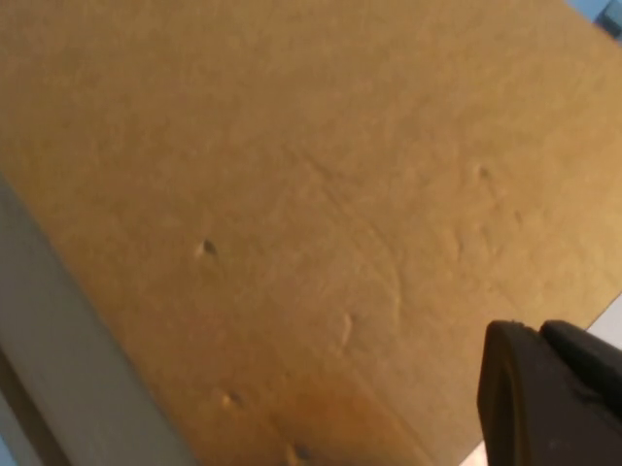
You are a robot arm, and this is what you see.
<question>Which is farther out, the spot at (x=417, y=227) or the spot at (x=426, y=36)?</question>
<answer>spot at (x=426, y=36)</answer>
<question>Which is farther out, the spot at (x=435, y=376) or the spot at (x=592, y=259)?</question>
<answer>spot at (x=592, y=259)</answer>
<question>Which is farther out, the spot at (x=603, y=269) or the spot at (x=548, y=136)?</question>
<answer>spot at (x=548, y=136)</answer>
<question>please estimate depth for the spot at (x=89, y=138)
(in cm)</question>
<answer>15.9</answer>
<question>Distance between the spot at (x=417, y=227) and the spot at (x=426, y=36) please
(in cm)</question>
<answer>9.8</answer>
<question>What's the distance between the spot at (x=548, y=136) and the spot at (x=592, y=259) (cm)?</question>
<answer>5.5</answer>
